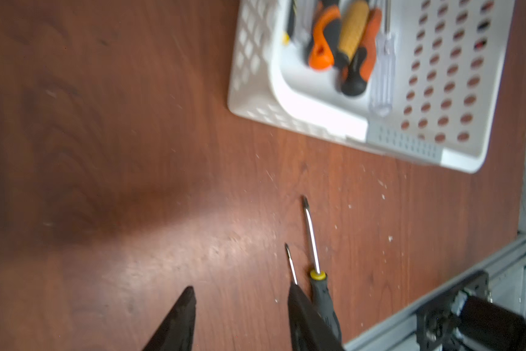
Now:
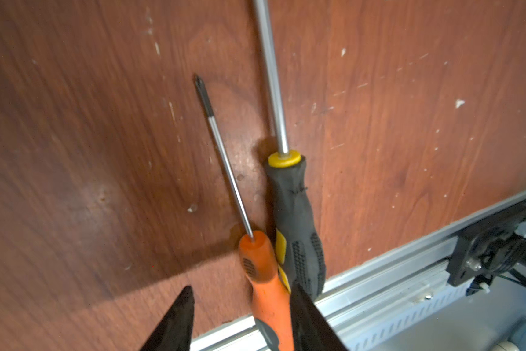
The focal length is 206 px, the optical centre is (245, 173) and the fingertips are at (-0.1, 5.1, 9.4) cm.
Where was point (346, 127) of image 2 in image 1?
[340, 255]
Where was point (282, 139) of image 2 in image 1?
[316, 264]
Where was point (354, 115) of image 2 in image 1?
[343, 250]
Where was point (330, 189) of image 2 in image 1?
[336, 287]
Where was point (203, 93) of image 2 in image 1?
[288, 250]
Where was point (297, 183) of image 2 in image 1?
[325, 287]
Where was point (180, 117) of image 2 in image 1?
[278, 259]
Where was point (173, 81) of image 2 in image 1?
[278, 246]
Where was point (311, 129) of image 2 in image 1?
[325, 258]
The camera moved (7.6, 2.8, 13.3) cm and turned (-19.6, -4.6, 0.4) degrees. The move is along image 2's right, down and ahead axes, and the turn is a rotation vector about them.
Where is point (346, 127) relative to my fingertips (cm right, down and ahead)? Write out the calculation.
Same point in image 1: (340, 255)
Lens distortion: small, but non-square pixels can throw off triangulation
Depth: about 10.8 cm
Right of the camera: about 5.3 cm
Down from the camera: about -2.2 cm
Offset = (right, down, depth) - fingertips = (5.3, -2.2, 10.8) - (-0.1, 5.1, 9.4) = (5.4, -7.3, 1.4) cm
Between the fingers? no
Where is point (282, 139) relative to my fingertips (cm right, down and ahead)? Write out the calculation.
Same point in image 1: (316, 264)
Lens distortion: small, but non-square pixels can throw off triangulation
Depth: about 9.1 cm
Right of the camera = (x - centre x) * depth / focal length = (282 - 245) * 9.1 / 206 = 1.6 cm
Down from the camera = (y - centre y) * depth / focal length = (139 - 173) * 9.1 / 206 = -1.5 cm
Offset = (right, down, depth) - fingertips = (1.6, -1.5, 9.1) - (-0.1, 5.1, 9.4) = (1.7, -6.6, -0.3) cm
Between the fingers? no
